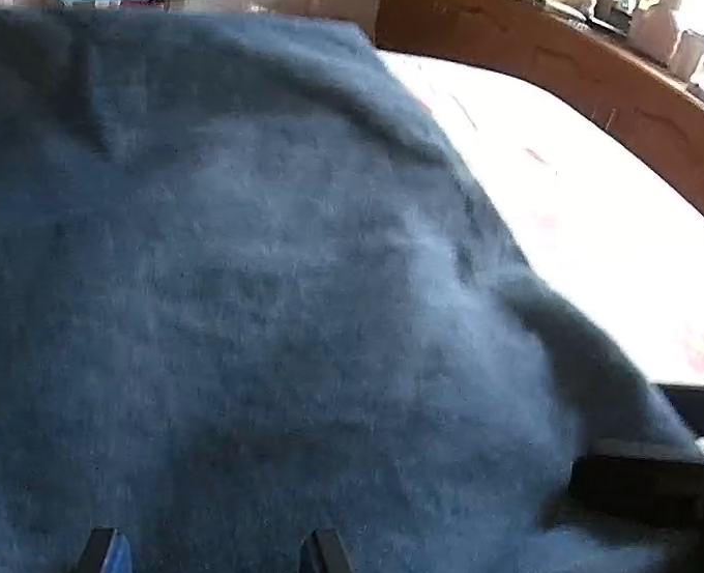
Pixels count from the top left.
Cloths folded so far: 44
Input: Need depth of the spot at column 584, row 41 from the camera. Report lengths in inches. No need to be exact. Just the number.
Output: 61
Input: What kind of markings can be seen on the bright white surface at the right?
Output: Faint reddish or pink marks
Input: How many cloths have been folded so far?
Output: 44 cloths
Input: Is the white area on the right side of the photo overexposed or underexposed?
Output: Overexposed
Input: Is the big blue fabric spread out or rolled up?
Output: The blue fabric is spread out.
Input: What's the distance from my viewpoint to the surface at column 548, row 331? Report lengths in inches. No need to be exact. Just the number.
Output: 8
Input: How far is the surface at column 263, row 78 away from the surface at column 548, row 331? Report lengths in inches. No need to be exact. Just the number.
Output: 5
